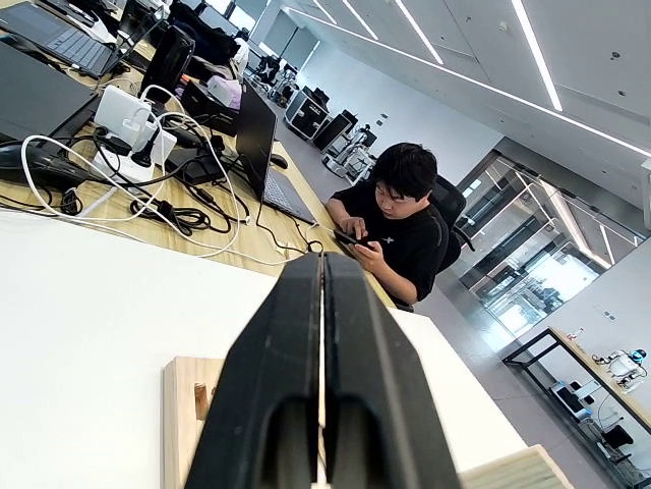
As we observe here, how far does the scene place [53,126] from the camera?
48.8 cm

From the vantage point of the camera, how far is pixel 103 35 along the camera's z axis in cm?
104.1

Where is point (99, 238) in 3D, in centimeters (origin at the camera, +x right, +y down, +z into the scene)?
(-29.4, -1.7, 40.6)

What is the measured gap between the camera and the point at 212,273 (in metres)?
0.50

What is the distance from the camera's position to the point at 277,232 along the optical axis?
800 mm

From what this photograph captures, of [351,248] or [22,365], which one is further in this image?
[351,248]

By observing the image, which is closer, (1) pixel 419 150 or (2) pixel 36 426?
(2) pixel 36 426

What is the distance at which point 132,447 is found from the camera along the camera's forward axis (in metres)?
0.26

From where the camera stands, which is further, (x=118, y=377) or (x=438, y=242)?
(x=438, y=242)

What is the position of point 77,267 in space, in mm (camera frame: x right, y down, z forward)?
(-283, 18, 356)

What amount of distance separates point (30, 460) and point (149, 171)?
479 millimetres

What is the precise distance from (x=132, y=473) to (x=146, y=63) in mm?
1332

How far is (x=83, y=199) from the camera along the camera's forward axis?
446 millimetres

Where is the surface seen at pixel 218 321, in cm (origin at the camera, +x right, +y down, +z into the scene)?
(-14.9, 9.7, 43.5)

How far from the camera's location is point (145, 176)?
1.813 feet

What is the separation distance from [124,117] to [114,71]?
0.50 meters

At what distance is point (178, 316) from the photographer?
39.7cm

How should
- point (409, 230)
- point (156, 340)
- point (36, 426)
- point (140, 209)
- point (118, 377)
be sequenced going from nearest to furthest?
point (36, 426) → point (118, 377) → point (156, 340) → point (140, 209) → point (409, 230)

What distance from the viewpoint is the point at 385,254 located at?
3.584ft

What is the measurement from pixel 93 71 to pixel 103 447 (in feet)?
2.97

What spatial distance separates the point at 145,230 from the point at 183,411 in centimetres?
30.7

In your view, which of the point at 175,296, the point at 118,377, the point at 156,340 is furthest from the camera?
the point at 175,296

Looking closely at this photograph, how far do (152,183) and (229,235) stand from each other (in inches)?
6.50
